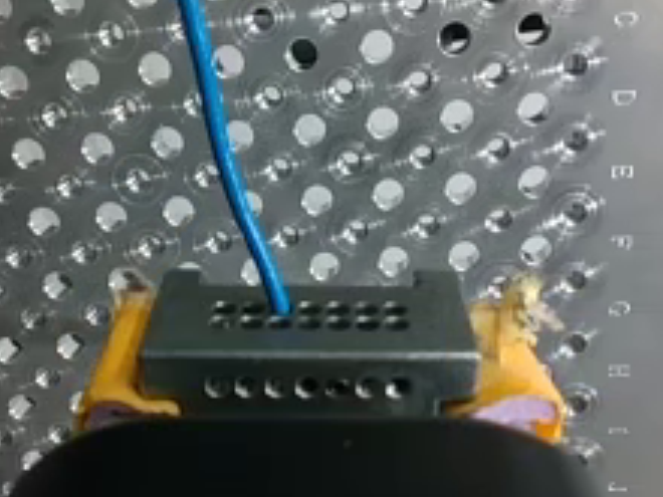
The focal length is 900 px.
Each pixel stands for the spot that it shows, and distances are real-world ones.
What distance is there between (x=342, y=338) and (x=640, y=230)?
0.508ft

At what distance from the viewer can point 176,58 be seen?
24.0 centimetres

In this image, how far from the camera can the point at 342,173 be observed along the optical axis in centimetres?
24.9

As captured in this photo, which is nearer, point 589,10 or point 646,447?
point 589,10

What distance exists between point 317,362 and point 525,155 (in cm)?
14.4

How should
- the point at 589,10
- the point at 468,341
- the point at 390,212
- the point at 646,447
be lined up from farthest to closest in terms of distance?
the point at 646,447
the point at 390,212
the point at 589,10
the point at 468,341

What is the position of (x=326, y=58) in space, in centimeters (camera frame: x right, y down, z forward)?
(-0.1, -5.0, 23.9)

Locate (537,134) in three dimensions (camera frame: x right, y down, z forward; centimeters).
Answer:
(5.5, -3.0, 24.3)

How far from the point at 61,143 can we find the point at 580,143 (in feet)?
0.46

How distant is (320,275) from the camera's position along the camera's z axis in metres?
0.26

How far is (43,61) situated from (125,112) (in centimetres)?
2.5

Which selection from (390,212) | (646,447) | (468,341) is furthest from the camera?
(646,447)

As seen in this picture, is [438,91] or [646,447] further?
[646,447]

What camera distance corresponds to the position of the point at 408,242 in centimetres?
25.6

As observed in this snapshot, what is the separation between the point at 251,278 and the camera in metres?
0.26

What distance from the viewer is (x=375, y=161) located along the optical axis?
0.814 feet

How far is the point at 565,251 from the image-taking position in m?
0.25

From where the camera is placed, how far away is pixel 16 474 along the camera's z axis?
0.29 m

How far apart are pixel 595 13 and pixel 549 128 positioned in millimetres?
30

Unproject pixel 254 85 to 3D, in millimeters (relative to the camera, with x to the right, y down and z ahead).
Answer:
(-21, -44, 242)

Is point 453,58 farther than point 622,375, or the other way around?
point 622,375

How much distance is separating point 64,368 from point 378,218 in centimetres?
10.8

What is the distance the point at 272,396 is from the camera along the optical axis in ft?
0.40
